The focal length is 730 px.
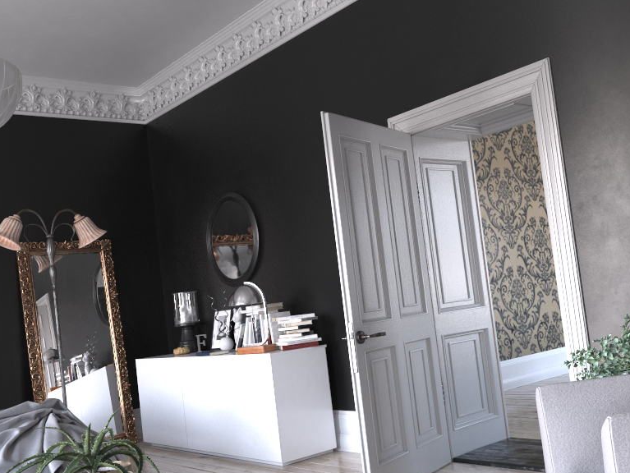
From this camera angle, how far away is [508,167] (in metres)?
8.92

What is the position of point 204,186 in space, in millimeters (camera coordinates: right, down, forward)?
(-1133, -511, 7567)

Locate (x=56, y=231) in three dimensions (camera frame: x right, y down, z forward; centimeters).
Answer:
(-270, -5, 771)

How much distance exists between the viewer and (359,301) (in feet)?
14.5

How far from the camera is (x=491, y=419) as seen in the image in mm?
5458

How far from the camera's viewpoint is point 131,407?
7727mm

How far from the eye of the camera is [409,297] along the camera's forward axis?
496 centimetres

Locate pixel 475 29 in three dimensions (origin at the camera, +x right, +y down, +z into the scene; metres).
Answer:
(1.06, -1.36, 4.82)

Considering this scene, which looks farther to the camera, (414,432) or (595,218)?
(414,432)

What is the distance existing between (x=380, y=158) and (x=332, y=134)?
1.83 feet

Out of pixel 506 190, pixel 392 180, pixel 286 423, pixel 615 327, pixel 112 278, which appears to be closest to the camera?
pixel 615 327

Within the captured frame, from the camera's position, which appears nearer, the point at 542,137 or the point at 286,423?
the point at 542,137

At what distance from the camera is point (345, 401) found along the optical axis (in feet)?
19.5

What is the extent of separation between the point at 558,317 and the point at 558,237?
16.8ft

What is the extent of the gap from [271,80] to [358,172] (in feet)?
7.48

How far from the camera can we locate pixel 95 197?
803 cm

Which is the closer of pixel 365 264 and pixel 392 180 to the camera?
pixel 365 264

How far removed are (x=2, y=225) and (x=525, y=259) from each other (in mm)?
5842

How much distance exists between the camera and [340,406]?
6.00 metres

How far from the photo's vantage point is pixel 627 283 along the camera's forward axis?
13.2ft

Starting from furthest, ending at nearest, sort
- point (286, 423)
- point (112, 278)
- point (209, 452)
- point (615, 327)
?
point (112, 278), point (209, 452), point (286, 423), point (615, 327)

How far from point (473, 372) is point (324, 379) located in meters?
1.22

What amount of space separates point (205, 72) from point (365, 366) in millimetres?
4111
